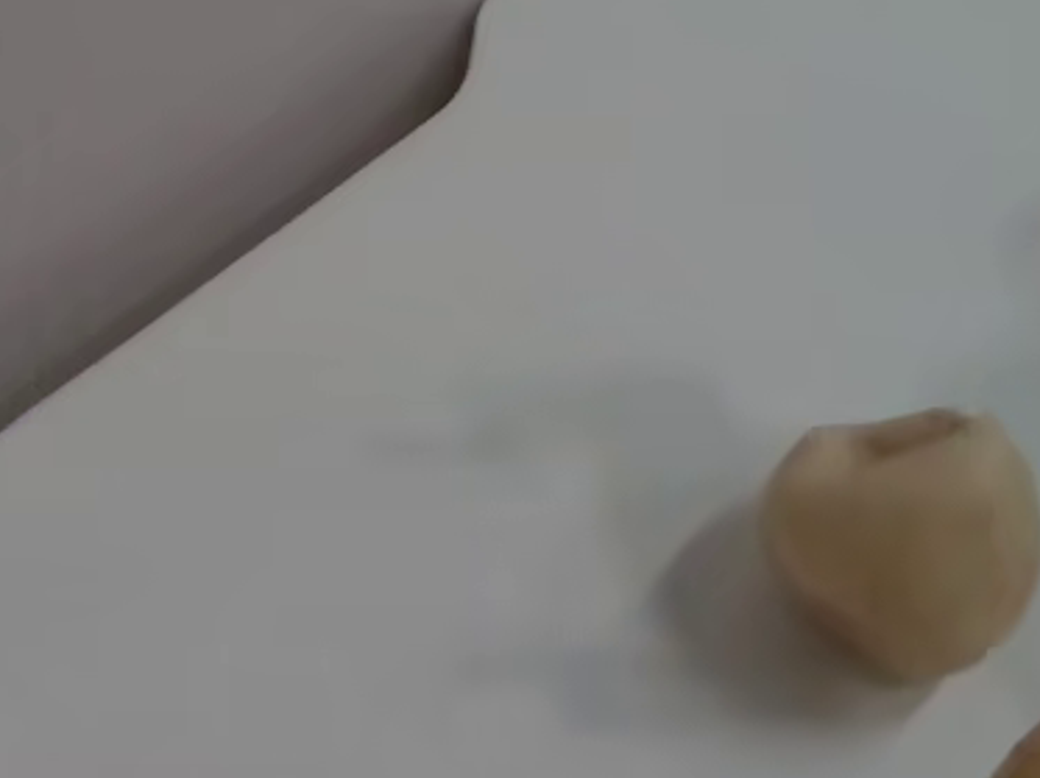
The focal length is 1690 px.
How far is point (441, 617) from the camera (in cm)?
36.7
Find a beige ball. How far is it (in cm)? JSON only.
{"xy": [901, 522], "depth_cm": 33.8}
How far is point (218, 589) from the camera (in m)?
0.367
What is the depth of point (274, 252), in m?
0.431
